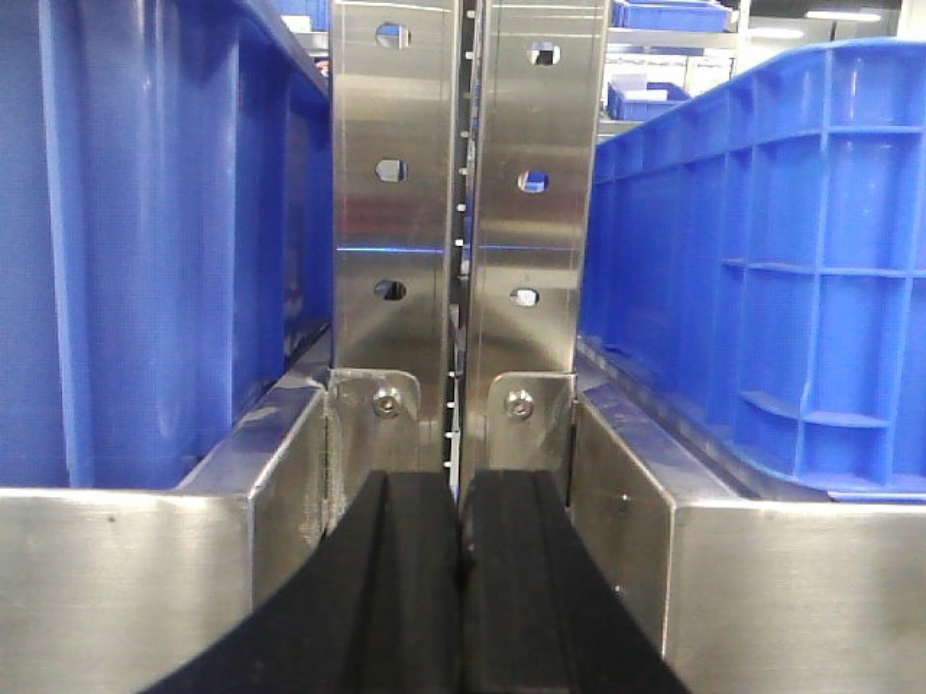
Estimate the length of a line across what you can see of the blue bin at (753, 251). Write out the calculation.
Actual size ~ 14.9 cm
Endpoints: (753, 71), (753, 464)
Size in the image = 464 - 71 = 393 px
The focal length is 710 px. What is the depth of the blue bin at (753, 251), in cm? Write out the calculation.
Depth = focal length * actual size / size in the image = 710 * 14.9 / 393 = 26.9 cm
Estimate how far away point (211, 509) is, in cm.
21.2
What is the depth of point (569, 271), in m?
0.320
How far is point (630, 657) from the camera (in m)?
0.070
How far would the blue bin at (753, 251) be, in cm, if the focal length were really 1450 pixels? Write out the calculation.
Depth = focal length * actual size / size in the image = 1450 * 14.9 / 393 = 55.0 cm
